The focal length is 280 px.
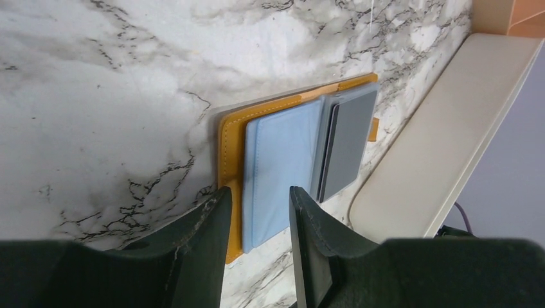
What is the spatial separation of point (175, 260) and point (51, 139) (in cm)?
6.4

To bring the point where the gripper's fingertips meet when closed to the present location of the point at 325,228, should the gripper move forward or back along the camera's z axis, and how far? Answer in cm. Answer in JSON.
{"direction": "back", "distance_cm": 6.2}

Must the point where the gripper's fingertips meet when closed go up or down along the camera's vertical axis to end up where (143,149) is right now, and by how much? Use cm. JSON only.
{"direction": "up", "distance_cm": 2.2}

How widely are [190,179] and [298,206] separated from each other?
0.06 m

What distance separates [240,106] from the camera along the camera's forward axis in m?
0.14

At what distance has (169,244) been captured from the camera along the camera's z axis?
0.238 feet

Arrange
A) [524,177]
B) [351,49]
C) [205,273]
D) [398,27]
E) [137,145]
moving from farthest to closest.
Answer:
[524,177], [398,27], [351,49], [137,145], [205,273]

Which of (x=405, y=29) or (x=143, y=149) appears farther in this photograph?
(x=405, y=29)

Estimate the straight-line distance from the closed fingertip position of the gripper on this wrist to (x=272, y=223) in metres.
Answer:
0.05

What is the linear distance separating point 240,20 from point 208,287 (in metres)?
0.11

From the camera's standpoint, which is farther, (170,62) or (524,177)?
(524,177)

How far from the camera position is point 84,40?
0.09 metres

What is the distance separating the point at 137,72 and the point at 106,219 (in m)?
0.06

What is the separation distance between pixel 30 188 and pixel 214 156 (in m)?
0.07

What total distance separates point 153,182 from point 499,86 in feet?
1.24

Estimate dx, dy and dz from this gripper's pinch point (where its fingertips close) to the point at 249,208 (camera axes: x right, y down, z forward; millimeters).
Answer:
(-8, 12, 18)

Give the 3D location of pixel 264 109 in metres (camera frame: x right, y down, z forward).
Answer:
(-0.006, -0.025, 0.147)

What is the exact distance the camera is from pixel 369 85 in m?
0.21

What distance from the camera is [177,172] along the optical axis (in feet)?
0.42

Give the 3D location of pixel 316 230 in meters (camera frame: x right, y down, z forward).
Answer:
(0.013, 0.023, 0.086)

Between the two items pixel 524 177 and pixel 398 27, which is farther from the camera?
pixel 524 177

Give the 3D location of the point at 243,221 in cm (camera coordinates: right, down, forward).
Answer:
(-1.9, 3.9, 16.8)

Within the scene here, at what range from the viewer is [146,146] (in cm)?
11.3

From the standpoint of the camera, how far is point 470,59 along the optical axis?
0.35m

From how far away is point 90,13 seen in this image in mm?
83

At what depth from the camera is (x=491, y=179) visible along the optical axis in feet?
2.23

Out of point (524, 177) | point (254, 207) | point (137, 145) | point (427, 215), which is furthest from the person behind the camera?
point (524, 177)
